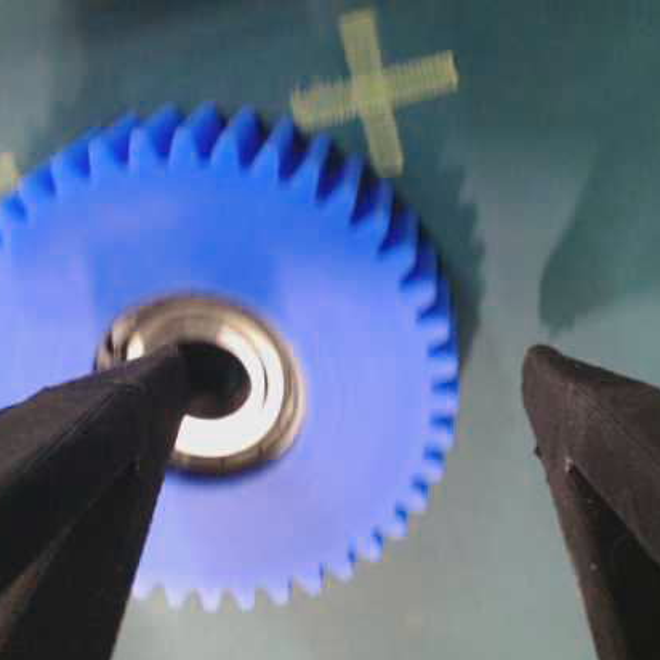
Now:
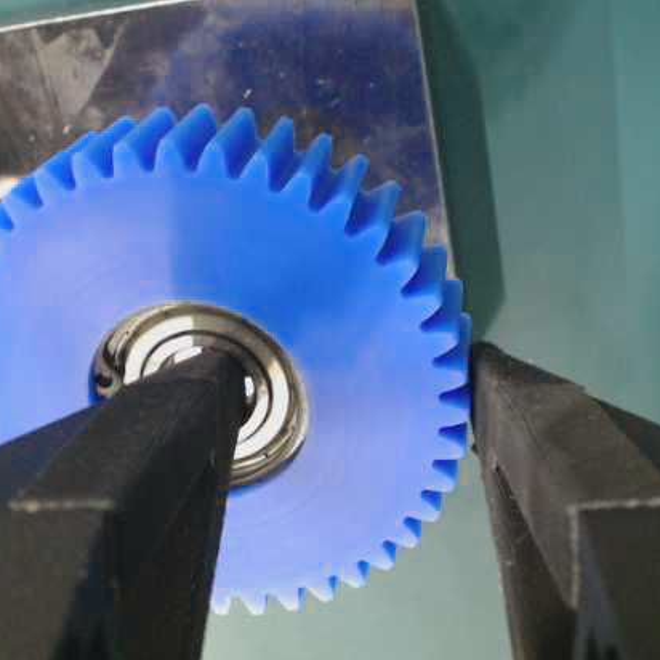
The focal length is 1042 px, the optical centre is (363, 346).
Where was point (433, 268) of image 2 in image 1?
moved
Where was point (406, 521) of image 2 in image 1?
moved
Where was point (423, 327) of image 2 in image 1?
moved
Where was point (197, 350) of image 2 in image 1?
moved
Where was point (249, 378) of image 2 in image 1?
moved
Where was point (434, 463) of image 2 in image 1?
moved
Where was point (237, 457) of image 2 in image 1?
moved
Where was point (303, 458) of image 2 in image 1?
moved
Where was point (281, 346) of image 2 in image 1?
moved
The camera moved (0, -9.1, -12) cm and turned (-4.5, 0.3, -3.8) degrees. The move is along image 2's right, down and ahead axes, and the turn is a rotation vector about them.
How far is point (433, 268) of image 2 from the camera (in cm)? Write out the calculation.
Match in image 1: it moved, so can't triangulate
Estimated depth: about 14.5 cm
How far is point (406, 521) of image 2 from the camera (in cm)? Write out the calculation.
Match in image 1: it moved, so can't triangulate
Estimated depth: about 16.0 cm
